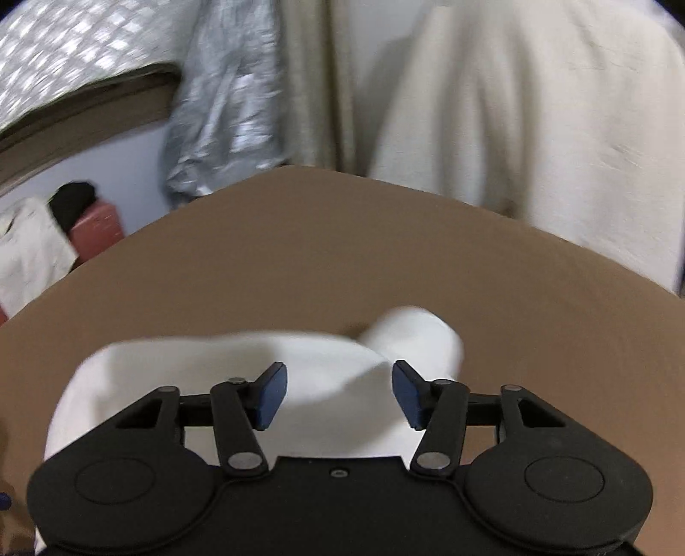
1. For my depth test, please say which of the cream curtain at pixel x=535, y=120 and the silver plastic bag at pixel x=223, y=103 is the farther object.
the silver plastic bag
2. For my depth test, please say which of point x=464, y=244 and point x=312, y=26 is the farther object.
point x=312, y=26
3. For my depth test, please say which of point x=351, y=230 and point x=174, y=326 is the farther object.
point x=351, y=230
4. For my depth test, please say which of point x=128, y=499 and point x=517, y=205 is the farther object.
point x=517, y=205
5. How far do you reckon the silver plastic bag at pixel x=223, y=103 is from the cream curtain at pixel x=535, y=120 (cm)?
85 centimetres
